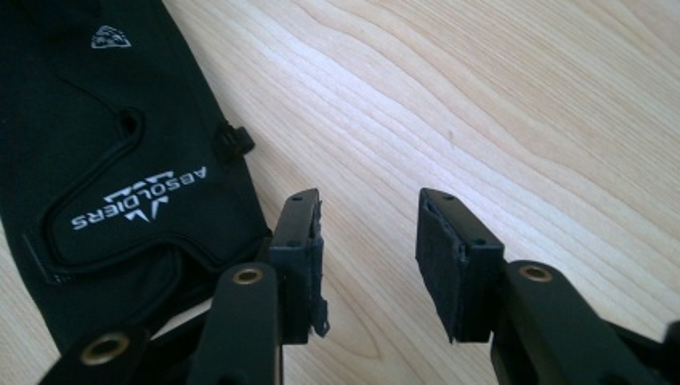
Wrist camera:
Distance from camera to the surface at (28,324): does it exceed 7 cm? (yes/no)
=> yes
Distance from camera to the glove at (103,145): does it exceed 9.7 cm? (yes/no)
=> yes
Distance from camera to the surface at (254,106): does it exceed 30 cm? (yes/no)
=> no
